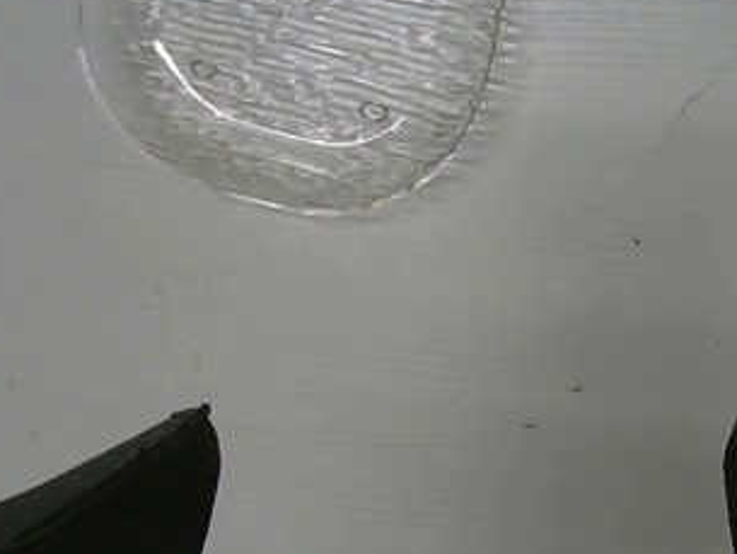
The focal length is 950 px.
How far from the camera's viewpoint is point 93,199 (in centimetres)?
36.8

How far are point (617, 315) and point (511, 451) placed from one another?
6.4 centimetres

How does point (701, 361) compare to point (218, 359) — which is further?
point (218, 359)

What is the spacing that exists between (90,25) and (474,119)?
142mm

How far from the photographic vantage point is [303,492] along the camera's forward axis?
36.6 cm

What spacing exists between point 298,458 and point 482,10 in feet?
0.579

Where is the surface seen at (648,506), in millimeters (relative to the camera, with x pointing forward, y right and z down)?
(333, 102, 84)

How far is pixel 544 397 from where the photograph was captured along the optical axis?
0.337 meters

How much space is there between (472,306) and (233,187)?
96 mm

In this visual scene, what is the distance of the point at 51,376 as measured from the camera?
384mm

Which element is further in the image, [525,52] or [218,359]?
[218,359]

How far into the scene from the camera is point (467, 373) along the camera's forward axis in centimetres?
34.3

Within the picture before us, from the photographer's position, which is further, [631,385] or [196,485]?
[631,385]

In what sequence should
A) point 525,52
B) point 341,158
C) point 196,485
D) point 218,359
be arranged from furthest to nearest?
point 218,359 → point 341,158 → point 525,52 → point 196,485

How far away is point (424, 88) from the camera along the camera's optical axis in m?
0.331

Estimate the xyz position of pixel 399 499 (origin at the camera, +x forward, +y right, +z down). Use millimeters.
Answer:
(357, 12, 84)

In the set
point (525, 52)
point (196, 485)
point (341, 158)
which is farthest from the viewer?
point (341, 158)

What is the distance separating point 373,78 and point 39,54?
0.123 meters

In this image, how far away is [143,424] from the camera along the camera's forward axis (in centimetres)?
37.8

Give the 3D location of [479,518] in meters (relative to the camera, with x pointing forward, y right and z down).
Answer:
(0.350, 0.042, 0.091)

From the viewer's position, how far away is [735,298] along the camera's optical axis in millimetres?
315

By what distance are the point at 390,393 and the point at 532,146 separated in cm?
10.4

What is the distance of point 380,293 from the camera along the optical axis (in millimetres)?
346
